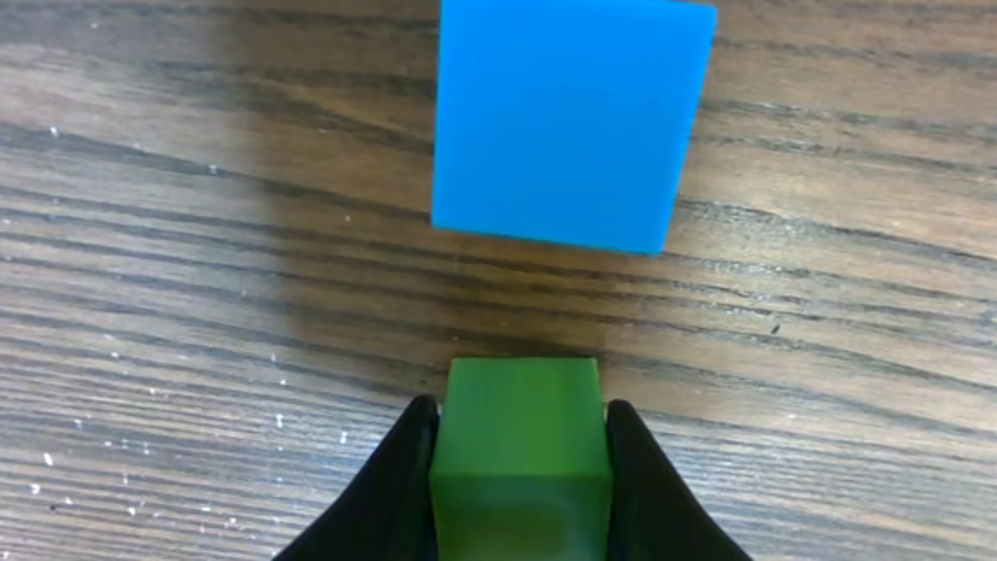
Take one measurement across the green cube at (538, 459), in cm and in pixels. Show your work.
Physical size ≈ 2.5 cm
Endpoints: (433, 459), (609, 459)
Apparent size = 609 - 433 = 176 px
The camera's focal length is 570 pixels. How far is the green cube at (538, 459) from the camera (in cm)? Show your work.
Depth = focal length · physical size / apparent size = 570 · 2.5 / 176 = 8.1 cm
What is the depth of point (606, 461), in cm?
7.9
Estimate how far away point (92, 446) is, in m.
0.12
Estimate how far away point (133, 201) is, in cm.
9.2
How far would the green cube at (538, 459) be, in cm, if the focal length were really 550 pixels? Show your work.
Depth = focal length · physical size / apparent size = 550 · 2.5 / 176 = 7.8 cm
